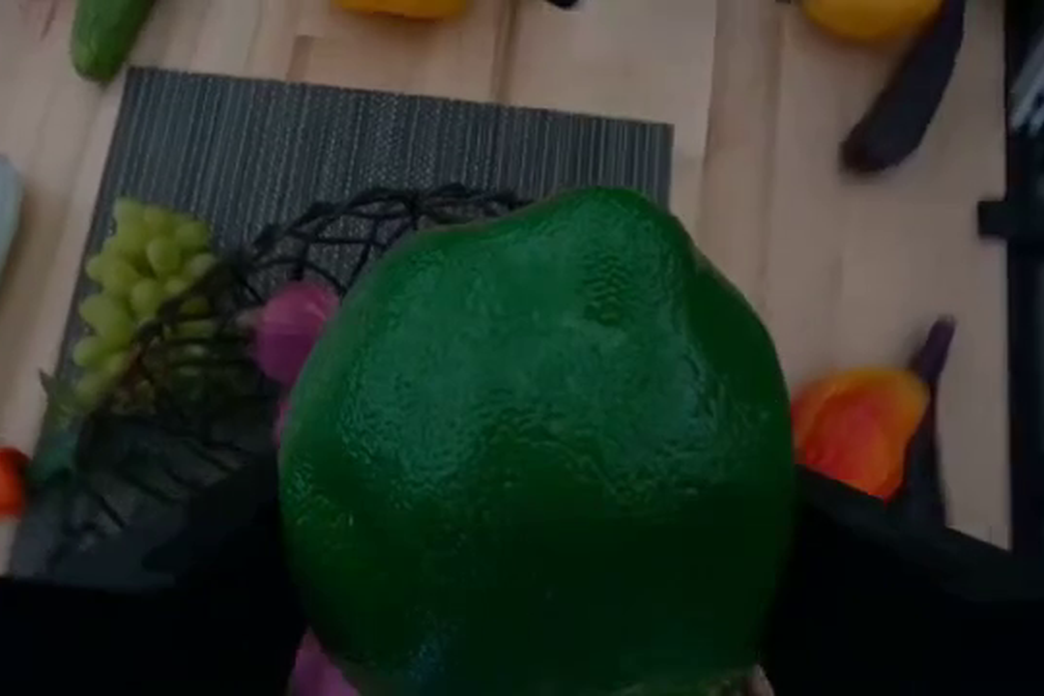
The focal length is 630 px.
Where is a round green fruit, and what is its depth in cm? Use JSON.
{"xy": [536, 435], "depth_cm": 6.3}
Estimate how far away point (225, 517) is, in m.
0.072
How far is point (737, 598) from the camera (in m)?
0.070
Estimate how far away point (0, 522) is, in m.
0.353
